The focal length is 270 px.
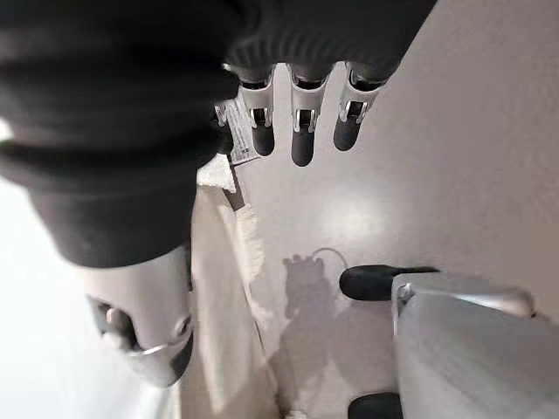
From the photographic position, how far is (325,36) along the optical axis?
0.235ft

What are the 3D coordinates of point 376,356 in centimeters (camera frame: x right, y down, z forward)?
(22.7, 27.5, 56.8)

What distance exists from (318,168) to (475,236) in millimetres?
331

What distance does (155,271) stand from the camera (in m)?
0.114

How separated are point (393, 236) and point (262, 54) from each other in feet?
1.834

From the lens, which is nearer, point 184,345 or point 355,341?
point 184,345

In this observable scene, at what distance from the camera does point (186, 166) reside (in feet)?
0.235

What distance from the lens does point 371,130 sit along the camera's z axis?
58.1cm

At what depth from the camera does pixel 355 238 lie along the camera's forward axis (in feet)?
1.922

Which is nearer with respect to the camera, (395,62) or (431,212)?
(395,62)

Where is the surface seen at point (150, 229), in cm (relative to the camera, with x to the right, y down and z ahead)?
(-3.6, 0.2, 8.7)

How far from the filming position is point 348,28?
7.0 cm

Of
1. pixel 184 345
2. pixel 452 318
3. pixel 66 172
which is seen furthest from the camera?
pixel 452 318

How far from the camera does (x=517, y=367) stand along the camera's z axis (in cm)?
14.9

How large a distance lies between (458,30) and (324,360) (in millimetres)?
724

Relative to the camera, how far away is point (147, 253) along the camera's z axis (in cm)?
10.7

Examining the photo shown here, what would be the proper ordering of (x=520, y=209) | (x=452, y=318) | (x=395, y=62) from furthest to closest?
(x=520, y=209) > (x=452, y=318) > (x=395, y=62)

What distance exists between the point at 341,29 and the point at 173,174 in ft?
0.185

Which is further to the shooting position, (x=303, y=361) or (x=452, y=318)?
(x=303, y=361)

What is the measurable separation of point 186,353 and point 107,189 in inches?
4.81

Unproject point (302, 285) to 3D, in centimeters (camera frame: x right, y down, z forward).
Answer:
(8.1, 13.9, 61.5)

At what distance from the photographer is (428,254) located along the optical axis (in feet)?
1.799

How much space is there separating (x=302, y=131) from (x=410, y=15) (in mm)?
109
